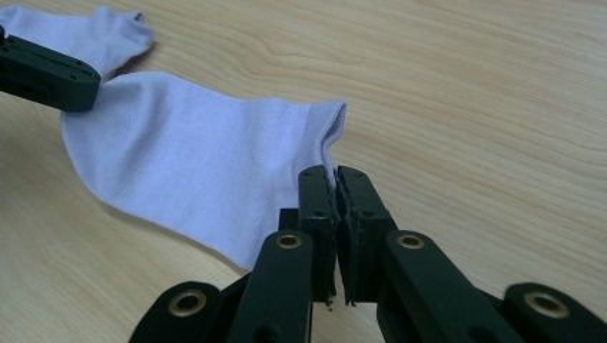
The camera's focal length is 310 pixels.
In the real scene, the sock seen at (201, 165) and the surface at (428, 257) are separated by 14.1 cm, point to point.
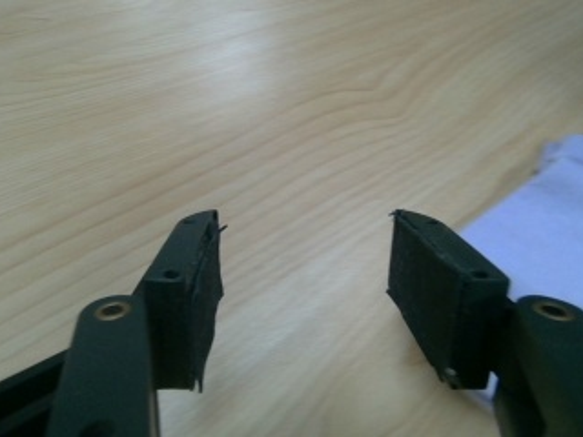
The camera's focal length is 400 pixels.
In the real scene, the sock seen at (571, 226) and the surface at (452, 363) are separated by 15.5 cm, point to point.
